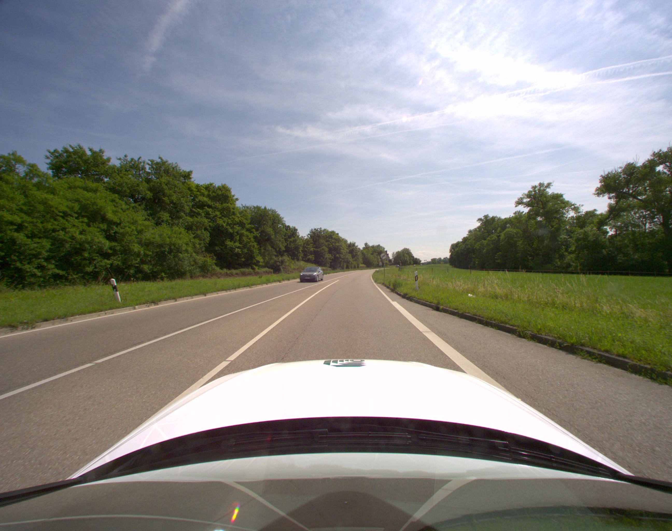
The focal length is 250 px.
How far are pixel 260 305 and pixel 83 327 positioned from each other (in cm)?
502

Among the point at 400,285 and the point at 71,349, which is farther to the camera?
the point at 400,285

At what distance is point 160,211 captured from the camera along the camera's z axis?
22900mm

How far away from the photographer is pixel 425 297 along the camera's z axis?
33.2ft

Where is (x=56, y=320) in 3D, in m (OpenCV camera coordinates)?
(-7.92, 1.56, 7.02)

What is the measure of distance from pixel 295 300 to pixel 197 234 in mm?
18440

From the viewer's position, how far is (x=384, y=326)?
6.46 m

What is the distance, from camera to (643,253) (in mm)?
59998

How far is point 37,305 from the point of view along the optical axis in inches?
307

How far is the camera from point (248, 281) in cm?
2042

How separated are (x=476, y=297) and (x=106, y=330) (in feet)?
35.8

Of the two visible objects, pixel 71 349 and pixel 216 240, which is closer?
pixel 71 349

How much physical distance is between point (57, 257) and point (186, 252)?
26.4 ft

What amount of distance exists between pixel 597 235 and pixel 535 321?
87.7m

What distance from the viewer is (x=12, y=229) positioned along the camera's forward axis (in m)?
11.0

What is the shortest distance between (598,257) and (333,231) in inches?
2747

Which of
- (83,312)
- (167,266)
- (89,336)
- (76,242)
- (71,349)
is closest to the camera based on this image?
(71,349)

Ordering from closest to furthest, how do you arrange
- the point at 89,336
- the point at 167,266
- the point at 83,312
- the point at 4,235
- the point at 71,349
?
the point at 71,349 → the point at 89,336 → the point at 83,312 → the point at 4,235 → the point at 167,266

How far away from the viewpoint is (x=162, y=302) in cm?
1053

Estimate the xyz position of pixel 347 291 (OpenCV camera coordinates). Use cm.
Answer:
(38, 166, 1520)

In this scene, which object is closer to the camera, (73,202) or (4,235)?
(4,235)

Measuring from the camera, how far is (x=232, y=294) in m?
14.6

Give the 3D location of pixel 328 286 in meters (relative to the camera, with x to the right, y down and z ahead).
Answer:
(-0.97, 1.75, 19.58)
